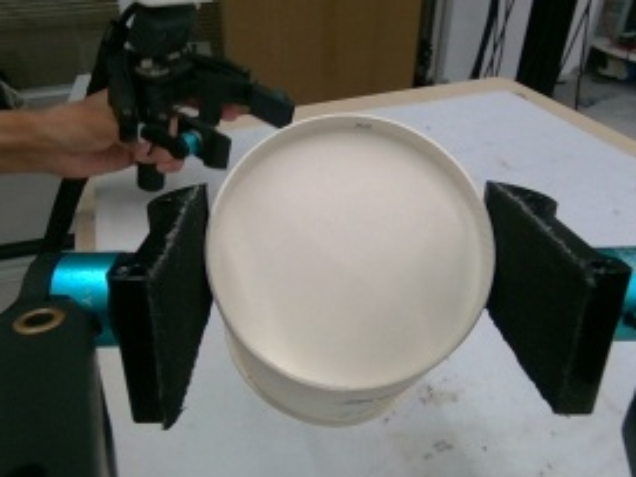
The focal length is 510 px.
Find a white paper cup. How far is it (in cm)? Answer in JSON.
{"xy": [351, 253], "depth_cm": 10.0}
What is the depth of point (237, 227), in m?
0.101
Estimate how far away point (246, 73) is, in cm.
40.2
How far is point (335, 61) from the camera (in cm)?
196.4
